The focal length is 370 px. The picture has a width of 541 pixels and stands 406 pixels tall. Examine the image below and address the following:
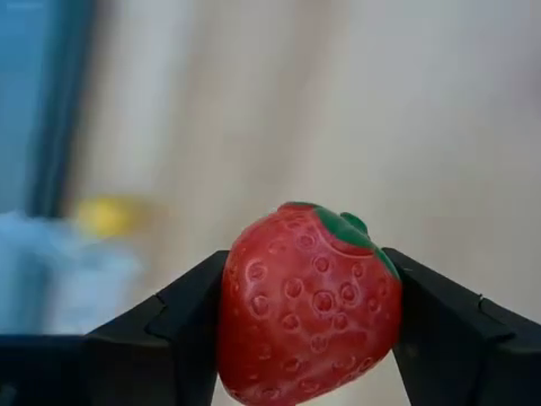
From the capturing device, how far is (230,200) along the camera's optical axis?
32.1 centimetres

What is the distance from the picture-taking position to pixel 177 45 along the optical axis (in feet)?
1.106

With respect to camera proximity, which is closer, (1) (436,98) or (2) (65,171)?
(1) (436,98)

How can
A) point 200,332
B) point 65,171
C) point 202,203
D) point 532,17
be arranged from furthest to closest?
point 65,171 > point 202,203 > point 532,17 > point 200,332

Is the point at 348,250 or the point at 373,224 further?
the point at 373,224

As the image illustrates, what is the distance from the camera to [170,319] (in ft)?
0.214

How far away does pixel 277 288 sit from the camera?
80mm

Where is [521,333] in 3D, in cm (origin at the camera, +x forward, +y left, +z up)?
(6.1, -4.2, -2.2)

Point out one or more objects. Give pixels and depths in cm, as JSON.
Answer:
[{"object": "red strawberry", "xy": [307, 303], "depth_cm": 7.8}]

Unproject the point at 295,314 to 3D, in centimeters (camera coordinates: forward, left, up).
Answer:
(7.8, -0.5, -2.4)

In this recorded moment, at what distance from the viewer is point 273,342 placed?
79 millimetres

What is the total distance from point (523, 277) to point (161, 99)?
1.067 ft

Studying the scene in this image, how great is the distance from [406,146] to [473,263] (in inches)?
3.70

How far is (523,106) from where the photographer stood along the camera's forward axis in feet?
0.788

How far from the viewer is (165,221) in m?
0.347

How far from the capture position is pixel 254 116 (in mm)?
311

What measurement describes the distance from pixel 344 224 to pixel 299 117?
0.221 meters

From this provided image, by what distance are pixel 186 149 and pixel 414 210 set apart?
0.203 metres
